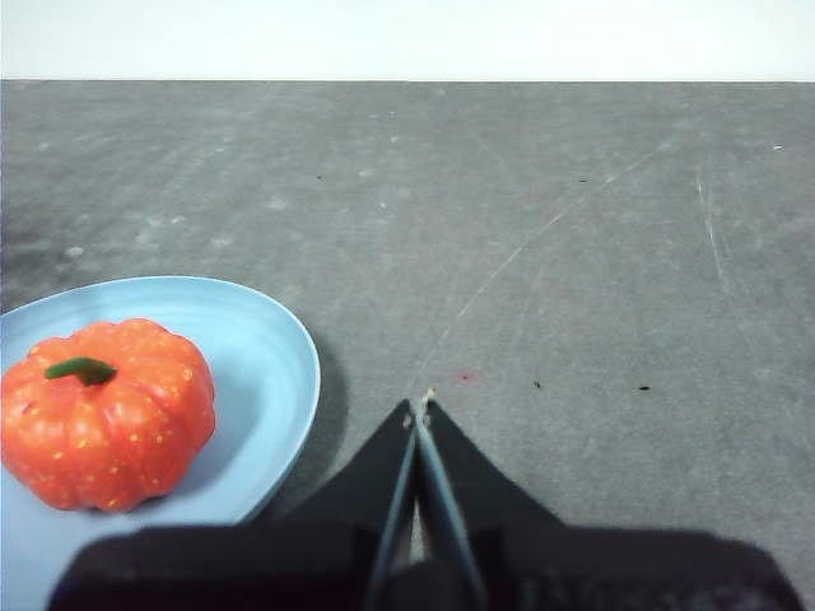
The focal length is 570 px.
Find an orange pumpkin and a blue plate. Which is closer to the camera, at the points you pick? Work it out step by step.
Orange pumpkin: at (108, 414), depth ≈ 21.0 cm
Blue plate: at (259, 350), depth ≈ 30.7 cm
Comparison: 21.0 < 30.7
Closer: orange pumpkin
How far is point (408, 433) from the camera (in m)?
0.108
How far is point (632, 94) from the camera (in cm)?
65.9
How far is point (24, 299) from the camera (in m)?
0.357
